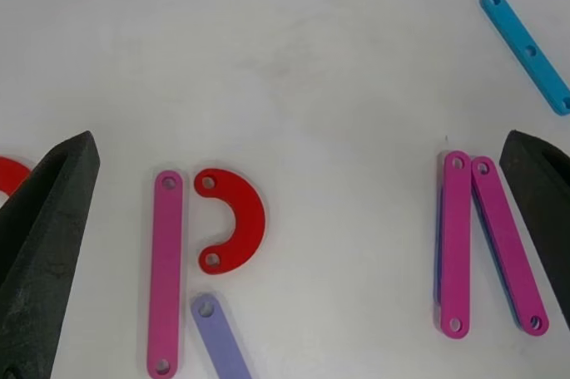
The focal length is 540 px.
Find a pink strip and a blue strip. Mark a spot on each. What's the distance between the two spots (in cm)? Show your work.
Pink strip: pixel (499, 223), depth ≈ 38.1 cm
Blue strip: pixel (555, 91), depth ≈ 42.3 cm
Offset in the image plane ≈ 12.0 cm
Depth offset = 42.3 - 38.1 = 4.2 cm
Total distance = sqrt(offset in the image plane^2 + depth offset^2) = sqrt(12.0^2 + 4.2^2) = 12.7 cm
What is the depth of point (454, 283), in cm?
36.3
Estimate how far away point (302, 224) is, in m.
0.36
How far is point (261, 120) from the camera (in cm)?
37.8
